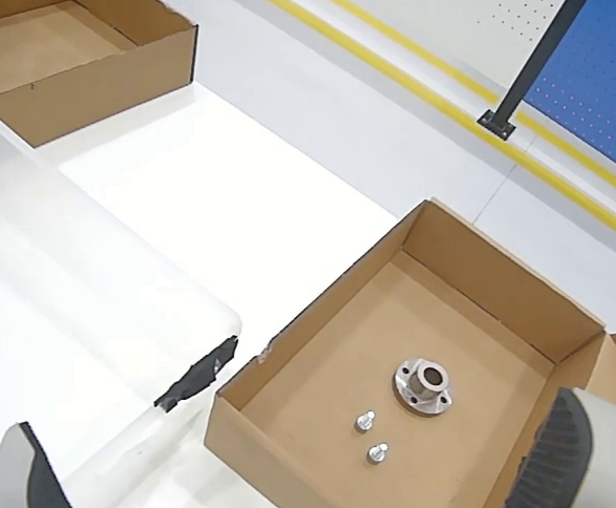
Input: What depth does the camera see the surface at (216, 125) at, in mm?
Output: 617 millimetres
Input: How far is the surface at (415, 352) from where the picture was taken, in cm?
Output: 46.2 centimetres
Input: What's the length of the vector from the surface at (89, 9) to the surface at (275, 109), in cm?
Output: 103.2 centimetres
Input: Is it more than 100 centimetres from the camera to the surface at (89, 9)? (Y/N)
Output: N
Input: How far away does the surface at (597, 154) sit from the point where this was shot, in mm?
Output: 1919 millimetres
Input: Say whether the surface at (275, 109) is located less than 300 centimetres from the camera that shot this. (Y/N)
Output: Y
